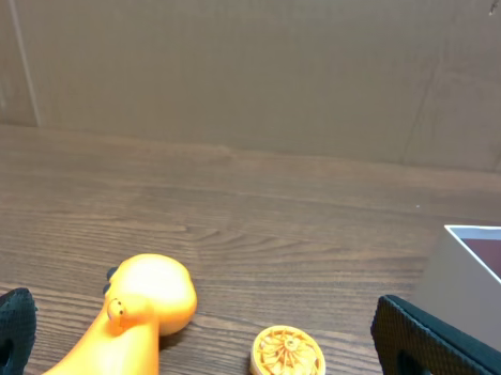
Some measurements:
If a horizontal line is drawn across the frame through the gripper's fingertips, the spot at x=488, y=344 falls below it.
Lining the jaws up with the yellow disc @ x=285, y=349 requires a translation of 0.056 metres right and 0.144 metres down.
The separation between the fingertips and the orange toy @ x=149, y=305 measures 0.148 metres.
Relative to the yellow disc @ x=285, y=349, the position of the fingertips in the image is higher.
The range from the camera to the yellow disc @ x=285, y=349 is 0.248 metres.
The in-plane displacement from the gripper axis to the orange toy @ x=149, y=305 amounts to 0.038 metres left and 0.102 metres down.
